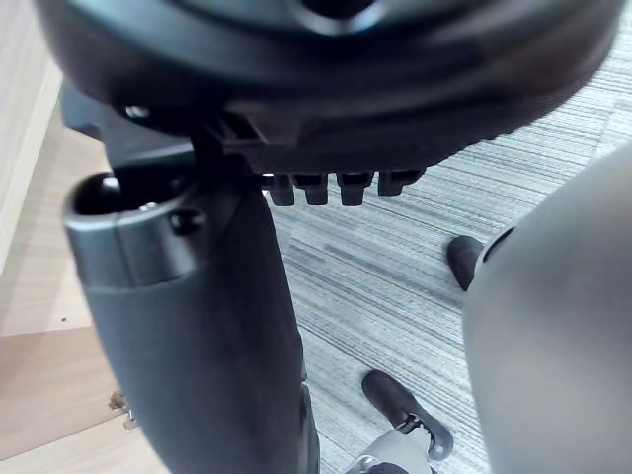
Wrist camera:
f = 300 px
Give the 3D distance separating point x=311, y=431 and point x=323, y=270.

23.2 inches

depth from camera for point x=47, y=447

19.6 inches

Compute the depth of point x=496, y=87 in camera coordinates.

1.7 inches

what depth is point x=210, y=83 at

1.6 inches

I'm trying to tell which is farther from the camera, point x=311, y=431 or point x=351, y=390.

point x=351, y=390

